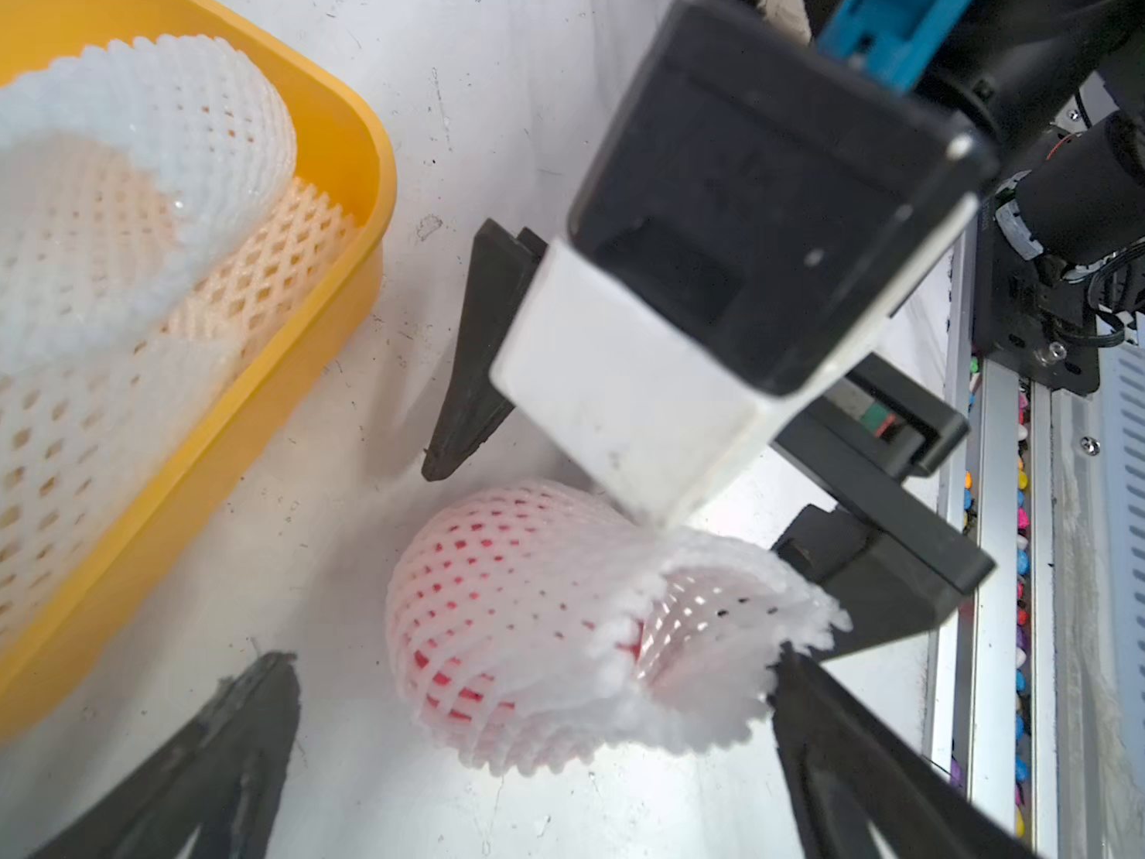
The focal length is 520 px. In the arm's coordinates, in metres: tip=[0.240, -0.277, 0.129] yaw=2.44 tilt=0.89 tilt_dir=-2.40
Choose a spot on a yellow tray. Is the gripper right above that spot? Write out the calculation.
Yellow tray: at (26, 15)
Spot straight below the gripper: (532, 676)
Offset right in the image ~ -0.182 m
Offset up in the image ~ 0.198 m
Image right, in the arm's axes = (cos(yaw), sin(yaw)) = (cos(2.44), sin(2.44)) = (-0.764, 0.645)
Image up, in the arm's axes = (-sin(yaw), cos(yaw)) = (-0.645, -0.764)
Move = offset right * image right + offset up * image up = -0.182 * (-0.764, 0.645) + 0.198 * (-0.645, -0.764) = (0.011, -0.269) m
New position = tip + move = (0.240, -0.277) + (0.011, -0.269) = (0.251, -0.546) m
Length of the move = sqrt(0.011**2 + (-0.269)**2) = 0.269 m
Lined up (within 0.02 m)? 0.269 >= 0.02, so no
